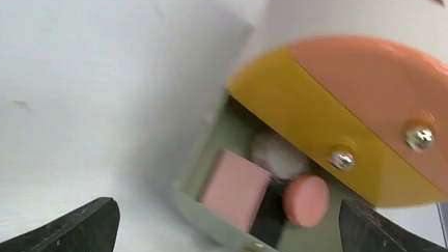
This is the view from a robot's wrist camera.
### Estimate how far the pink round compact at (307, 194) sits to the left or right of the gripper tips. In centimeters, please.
7.5cm right, approximately.

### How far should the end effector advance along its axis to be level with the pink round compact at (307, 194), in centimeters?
Looks like 16.9cm.

